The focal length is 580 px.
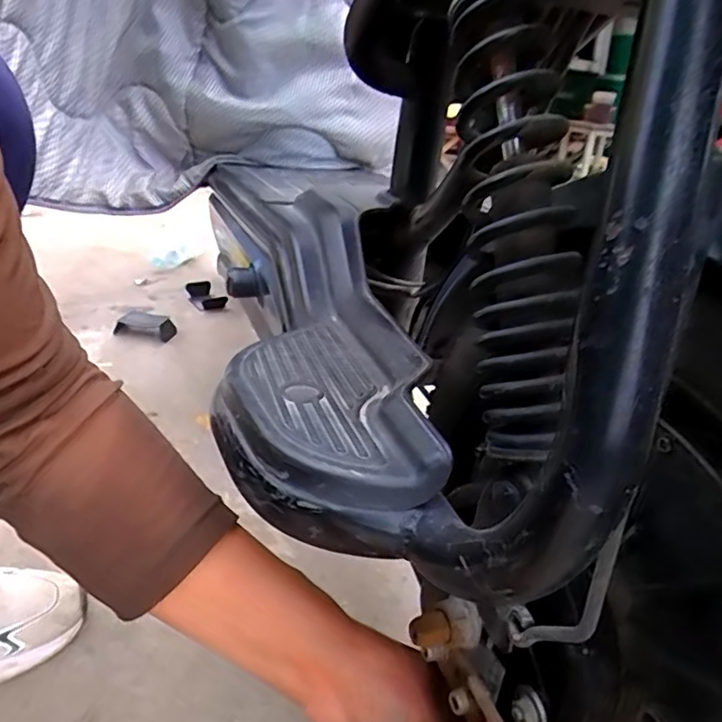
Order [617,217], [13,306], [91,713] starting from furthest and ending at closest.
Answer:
[91,713]
[13,306]
[617,217]

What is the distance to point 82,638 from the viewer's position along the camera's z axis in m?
0.508

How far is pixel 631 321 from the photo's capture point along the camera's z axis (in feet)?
0.475

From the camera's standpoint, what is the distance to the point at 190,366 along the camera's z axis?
98.9cm

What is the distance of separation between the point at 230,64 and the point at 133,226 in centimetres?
106.4

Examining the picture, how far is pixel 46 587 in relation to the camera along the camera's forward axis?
0.507m

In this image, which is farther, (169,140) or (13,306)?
(169,140)

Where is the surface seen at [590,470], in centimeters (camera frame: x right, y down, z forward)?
(5.9, 2.8, 14.8)

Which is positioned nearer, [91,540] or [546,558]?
[546,558]

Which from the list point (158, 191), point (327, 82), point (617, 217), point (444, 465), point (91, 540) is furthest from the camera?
point (158, 191)

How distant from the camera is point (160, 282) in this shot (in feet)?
4.314

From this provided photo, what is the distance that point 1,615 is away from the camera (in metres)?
0.468

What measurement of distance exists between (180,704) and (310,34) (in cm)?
73.9

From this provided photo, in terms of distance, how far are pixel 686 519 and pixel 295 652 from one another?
21.3 centimetres

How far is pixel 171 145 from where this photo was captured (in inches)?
32.93

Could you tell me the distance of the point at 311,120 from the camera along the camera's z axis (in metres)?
0.806

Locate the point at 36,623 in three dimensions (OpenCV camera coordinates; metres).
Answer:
(-0.269, 0.217, 0.480)

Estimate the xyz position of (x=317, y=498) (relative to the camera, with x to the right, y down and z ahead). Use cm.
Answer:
(-1.7, 5.3, 22.5)

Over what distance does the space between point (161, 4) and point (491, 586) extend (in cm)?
85.6

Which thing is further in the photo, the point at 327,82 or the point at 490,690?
the point at 327,82

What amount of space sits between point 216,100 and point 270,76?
89mm

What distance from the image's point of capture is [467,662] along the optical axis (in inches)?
11.19

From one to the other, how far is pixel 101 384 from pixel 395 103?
0.583 m
